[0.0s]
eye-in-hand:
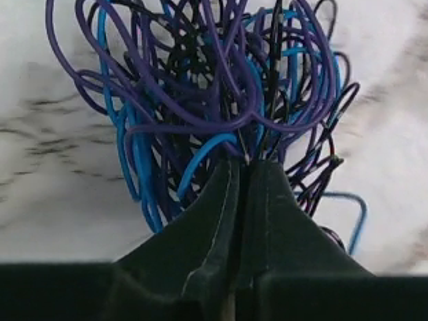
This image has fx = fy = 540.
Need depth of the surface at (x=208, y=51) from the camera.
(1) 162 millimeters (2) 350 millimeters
(1)
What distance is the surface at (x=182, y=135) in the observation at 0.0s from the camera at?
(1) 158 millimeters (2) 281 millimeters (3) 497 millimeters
(1)
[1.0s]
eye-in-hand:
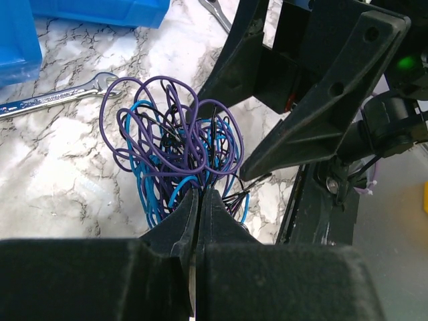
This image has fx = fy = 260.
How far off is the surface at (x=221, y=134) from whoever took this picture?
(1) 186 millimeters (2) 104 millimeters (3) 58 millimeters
(1)
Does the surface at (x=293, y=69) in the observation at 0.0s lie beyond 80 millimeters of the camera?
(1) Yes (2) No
(1)
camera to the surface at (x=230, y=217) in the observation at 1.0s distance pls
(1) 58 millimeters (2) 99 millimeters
(2)
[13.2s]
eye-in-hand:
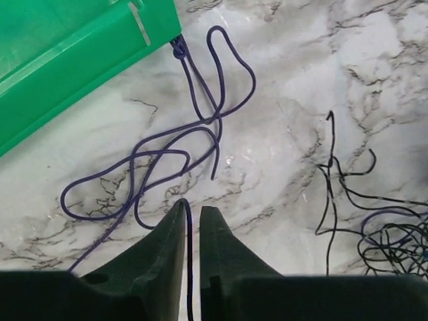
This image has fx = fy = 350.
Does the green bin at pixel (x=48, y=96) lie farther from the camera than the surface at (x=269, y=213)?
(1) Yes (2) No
(2)
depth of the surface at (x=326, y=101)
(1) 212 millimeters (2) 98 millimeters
(1)
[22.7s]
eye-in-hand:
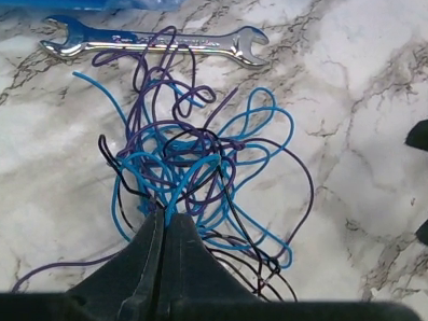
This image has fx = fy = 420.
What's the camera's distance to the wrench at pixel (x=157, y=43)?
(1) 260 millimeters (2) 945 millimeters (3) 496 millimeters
(1)
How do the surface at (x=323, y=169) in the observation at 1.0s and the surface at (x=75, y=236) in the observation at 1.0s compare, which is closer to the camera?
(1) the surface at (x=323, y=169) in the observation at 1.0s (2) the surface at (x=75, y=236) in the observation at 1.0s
(2)
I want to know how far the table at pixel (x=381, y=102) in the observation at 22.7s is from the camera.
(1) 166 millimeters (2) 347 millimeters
(2)
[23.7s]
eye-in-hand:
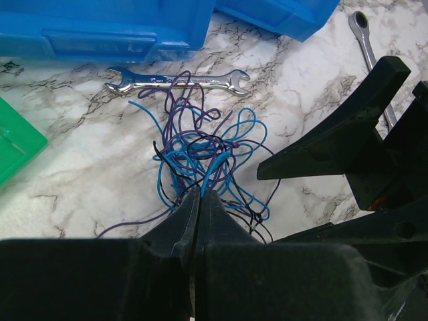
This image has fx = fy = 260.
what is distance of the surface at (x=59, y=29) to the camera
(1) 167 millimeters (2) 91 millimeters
(1)
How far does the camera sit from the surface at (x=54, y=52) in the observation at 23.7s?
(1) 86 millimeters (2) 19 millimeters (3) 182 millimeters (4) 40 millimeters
(3)
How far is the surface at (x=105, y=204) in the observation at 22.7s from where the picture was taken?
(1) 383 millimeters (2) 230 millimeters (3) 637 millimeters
(2)
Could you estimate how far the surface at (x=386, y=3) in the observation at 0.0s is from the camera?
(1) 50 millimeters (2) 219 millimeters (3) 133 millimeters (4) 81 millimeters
(2)
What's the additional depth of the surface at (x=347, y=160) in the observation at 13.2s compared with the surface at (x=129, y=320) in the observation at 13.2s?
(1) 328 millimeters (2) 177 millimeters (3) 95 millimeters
(2)
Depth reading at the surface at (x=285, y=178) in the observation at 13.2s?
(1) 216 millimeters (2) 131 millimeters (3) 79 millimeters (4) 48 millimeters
(1)
